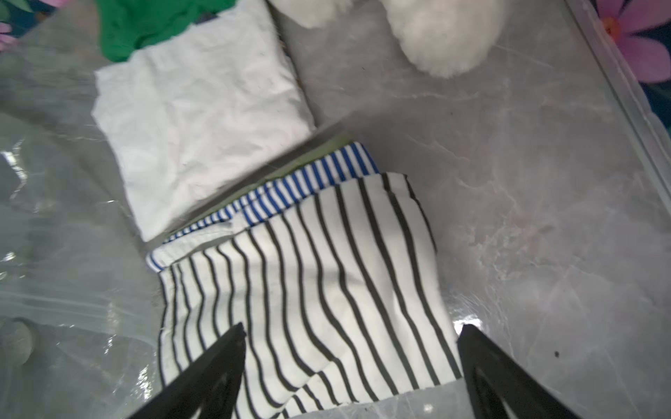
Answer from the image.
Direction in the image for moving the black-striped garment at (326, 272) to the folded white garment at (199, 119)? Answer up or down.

up

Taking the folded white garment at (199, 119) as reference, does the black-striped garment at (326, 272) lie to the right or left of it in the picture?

right

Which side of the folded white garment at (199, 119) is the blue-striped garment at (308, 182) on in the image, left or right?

right

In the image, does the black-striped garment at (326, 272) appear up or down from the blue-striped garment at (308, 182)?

down

